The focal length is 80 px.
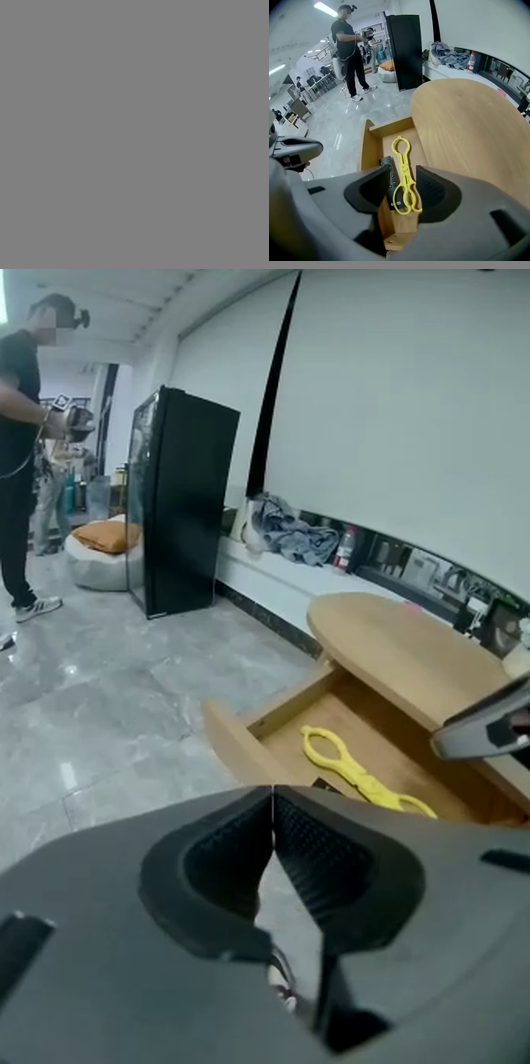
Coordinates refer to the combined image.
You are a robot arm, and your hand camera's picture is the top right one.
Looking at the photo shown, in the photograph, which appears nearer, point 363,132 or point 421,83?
point 363,132

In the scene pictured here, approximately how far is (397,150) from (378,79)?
2.125 meters

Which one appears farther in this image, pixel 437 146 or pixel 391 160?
pixel 391 160

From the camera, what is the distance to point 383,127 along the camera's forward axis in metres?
0.257

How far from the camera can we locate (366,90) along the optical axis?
137.4 centimetres

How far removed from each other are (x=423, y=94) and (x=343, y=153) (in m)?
0.890

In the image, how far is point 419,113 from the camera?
0.178 m

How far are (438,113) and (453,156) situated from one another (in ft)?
0.340

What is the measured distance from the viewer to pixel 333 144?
78.9cm

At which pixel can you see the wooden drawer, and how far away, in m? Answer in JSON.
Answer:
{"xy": [366, 151], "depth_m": 0.209}

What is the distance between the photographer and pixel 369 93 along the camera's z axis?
1344 millimetres

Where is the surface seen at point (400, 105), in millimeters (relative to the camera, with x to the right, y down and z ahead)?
(9, -317, 933)

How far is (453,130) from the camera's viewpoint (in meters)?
0.135

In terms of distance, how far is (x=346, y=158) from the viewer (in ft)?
2.129

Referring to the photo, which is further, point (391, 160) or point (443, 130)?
point (391, 160)

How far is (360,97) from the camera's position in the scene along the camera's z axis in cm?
123.4

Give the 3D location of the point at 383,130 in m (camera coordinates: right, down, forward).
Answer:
(-0.057, 0.001, 0.271)

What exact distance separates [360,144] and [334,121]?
1314mm
